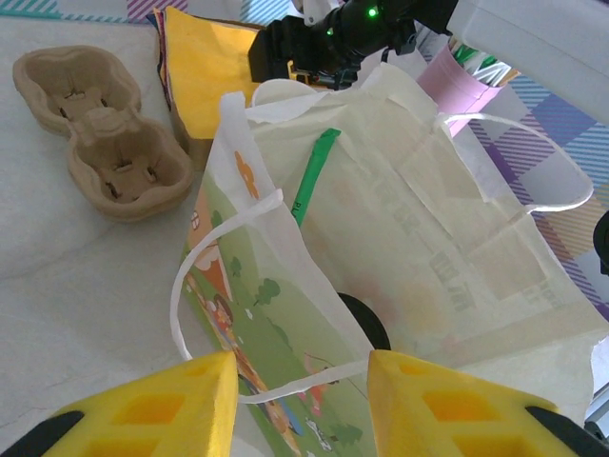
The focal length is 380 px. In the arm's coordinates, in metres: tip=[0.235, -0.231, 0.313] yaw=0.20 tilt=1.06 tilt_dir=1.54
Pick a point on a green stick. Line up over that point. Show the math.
Green stick: pixel (309, 175)
Going straight down, the gripper lands at: (176, 436)
Offset right in the picture ≈ 0.057 m
Offset up in the picture ≈ 0.177 m
Picture right, in the arm's axes = (cos(yaw), sin(yaw)) = (cos(0.20), sin(0.20)) = (0.980, 0.199)
Picture up, in the arm's axes = (-sin(yaw), cos(yaw)) = (-0.199, 0.980)
Move = offset right × picture right + offset up × picture up = 0.057 × (0.980, 0.199) + 0.177 × (-0.199, 0.980) = (0.021, 0.185) m
Goal = tip + move = (0.235, -0.231) + (0.021, 0.185) = (0.256, -0.046) m
Distance to move = √(0.021² + 0.185²) = 0.186 m
Lined up already (within 0.02 m)? 0.186 ≥ 0.02, so no
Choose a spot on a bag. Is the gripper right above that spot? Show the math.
Bag: pixel (258, 276)
Going straight down, the gripper lands at: (176, 436)
Offset right in the picture ≈ 0.015 m
Offset up in the picture ≈ 0.075 m
Picture right, in the arm's axes = (cos(yaw), sin(yaw)) = (cos(0.20), sin(0.20)) = (0.980, 0.199)
Picture up, in the arm's axes = (-sin(yaw), cos(yaw)) = (-0.199, 0.980)
Move = offset right × picture right + offset up × picture up = 0.015 × (0.980, 0.199) + 0.075 × (-0.199, 0.980) = (0.000, 0.076) m
Goal = tip + move = (0.235, -0.231) + (0.000, 0.076) = (0.235, -0.155) m
Distance to move = √(0.000² + 0.076²) = 0.076 m
Lined up (within 0.02 m)? 0.076 ≥ 0.02, so no
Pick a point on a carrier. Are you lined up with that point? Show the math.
Carrier: pixel (100, 133)
Going straight down, the gripper lands at: (176, 436)
Offset right in the picture ≈ -0.123 m
Offset up in the picture ≈ 0.260 m
Picture right, in the arm's axes = (cos(yaw), sin(yaw)) = (cos(0.20), sin(0.20)) = (0.980, 0.199)
Picture up, in the arm's axes = (-sin(yaw), cos(yaw)) = (-0.199, 0.980)
Move = offset right × picture right + offset up × picture up = -0.123 × (0.980, 0.199) + 0.260 × (-0.199, 0.980) = (-0.172, 0.230) m
Goal = tip + move = (0.235, -0.231) + (-0.172, 0.230) = (0.063, -0.001) m
Distance to move = √((-0.172)² + 0.230²) = 0.287 m
Lined up (within 0.02 m)? 0.287 ≥ 0.02, so no
